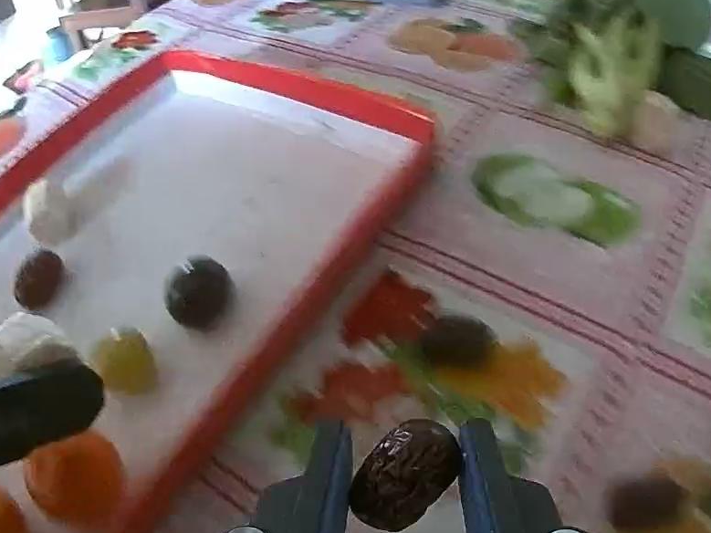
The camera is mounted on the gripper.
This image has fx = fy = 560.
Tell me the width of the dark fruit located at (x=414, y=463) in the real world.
1.7 cm or so.

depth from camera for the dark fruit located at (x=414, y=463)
It's about 11.2 cm away.

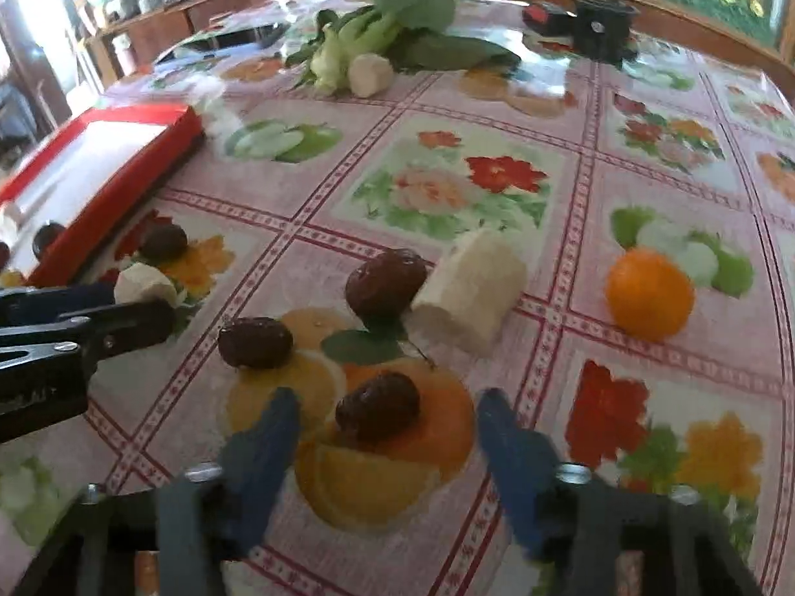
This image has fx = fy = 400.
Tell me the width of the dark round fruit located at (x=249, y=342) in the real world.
1.8 cm or so.

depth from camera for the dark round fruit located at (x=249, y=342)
It's about 13.1 cm away.

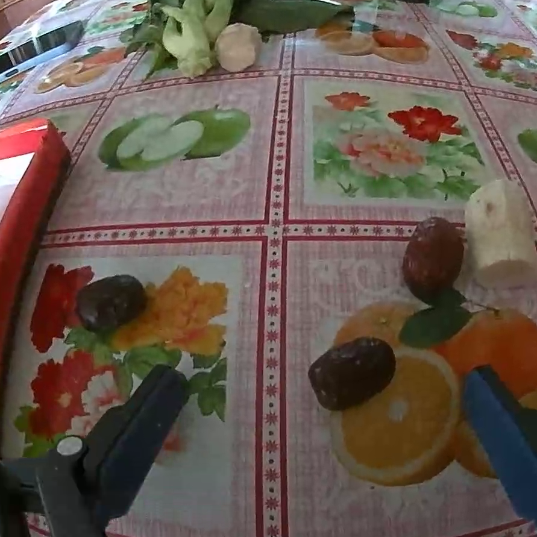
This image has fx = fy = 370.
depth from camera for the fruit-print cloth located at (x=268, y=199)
It's about 15.3 cm away.

